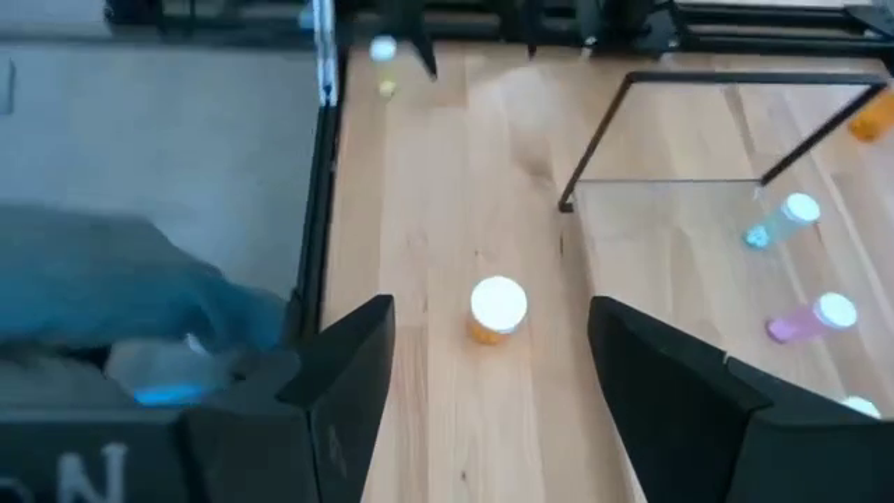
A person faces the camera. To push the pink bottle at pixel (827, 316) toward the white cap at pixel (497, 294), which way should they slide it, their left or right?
right
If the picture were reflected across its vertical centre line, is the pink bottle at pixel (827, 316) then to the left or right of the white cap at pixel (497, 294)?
left
